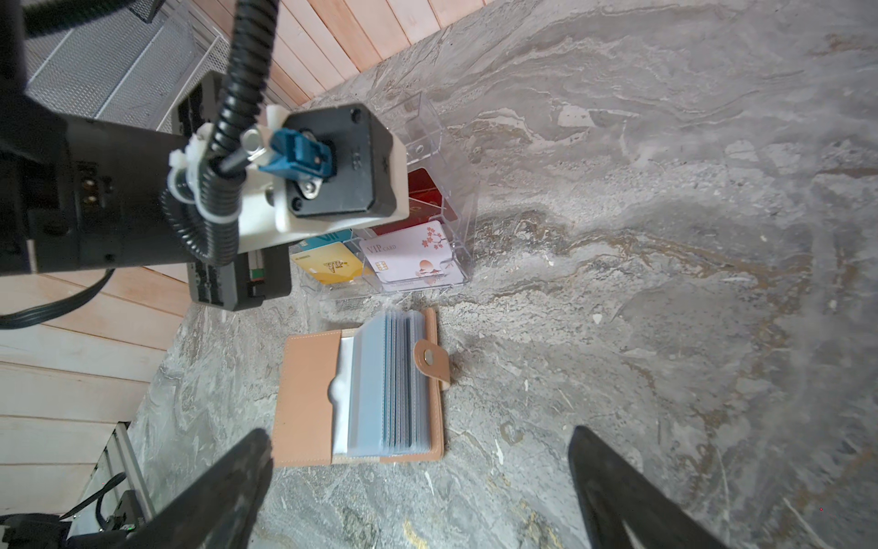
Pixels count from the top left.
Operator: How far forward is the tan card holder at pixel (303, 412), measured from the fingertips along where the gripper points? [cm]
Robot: Roughly 12.8 centimetres.
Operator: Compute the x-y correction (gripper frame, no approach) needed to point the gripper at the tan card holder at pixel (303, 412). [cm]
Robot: It's 9.8 centimetres left and 14.0 centimetres down in the gripper's frame.
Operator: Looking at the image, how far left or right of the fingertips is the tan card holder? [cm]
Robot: About 9.8 centimetres left, I think.
